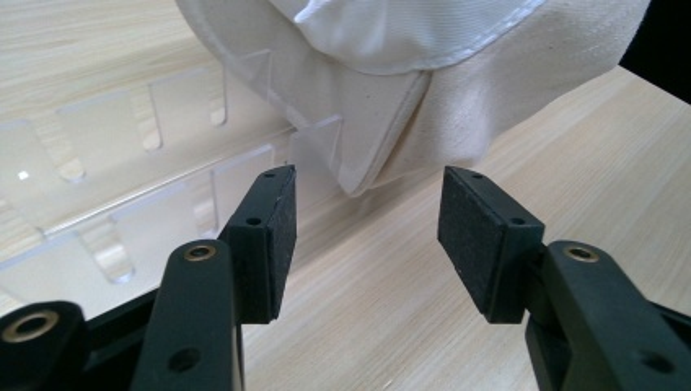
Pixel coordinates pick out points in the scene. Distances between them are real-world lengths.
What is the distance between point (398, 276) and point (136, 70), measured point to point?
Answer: 25.1 cm
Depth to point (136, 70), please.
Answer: 27.3 cm
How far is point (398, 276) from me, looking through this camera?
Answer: 20.3 cm
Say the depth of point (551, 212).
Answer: 24.8 cm
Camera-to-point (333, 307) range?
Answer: 18.8 cm
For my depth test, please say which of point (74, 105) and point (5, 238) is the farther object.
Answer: point (5, 238)
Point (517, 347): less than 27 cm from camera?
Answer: yes
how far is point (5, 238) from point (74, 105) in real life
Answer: 9.2 cm
